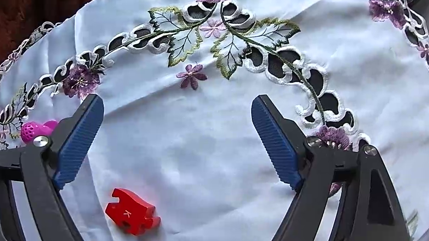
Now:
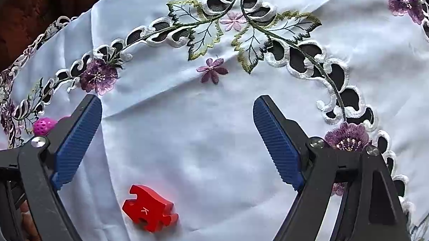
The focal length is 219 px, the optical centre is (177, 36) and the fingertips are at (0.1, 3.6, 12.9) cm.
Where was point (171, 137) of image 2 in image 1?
[151, 142]
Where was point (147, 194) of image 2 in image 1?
[129, 197]
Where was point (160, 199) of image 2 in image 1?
[142, 202]
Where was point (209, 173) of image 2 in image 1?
[189, 178]
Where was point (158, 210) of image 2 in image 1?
[140, 213]
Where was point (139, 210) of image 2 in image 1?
[121, 213]
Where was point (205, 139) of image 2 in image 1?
[185, 144]
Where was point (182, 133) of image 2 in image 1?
[161, 138]
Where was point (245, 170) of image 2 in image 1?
[224, 174]
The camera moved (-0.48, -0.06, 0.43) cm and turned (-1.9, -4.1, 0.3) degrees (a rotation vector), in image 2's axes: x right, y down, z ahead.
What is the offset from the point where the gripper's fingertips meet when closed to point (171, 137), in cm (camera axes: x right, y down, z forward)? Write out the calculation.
Same point in image 1: (151, 142)
Lens distortion: too large to triangulate
Depth by eye ~ 18.4 cm
Right of the camera ~ -0.5 cm
Down from the camera ~ 9.2 cm
Offset = (right, down, depth) - fingertips = (-0.5, 9.2, 18.4) - (0.1, 3.6, 12.9) = (-0.6, 5.6, 5.5) cm
Between the fingers? no
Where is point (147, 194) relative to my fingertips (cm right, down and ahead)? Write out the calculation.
Same point in image 1: (129, 197)
Lens distortion: too large to triangulate
Depth by eye ~ 14.7 cm
Right of the camera ~ -2.6 cm
Down from the camera ~ 13.3 cm
Offset = (right, down, depth) - fingertips = (-2.6, 13.3, 14.7) - (0.1, 3.6, 12.9) = (-2.7, 9.7, 1.8) cm
Between the fingers? no
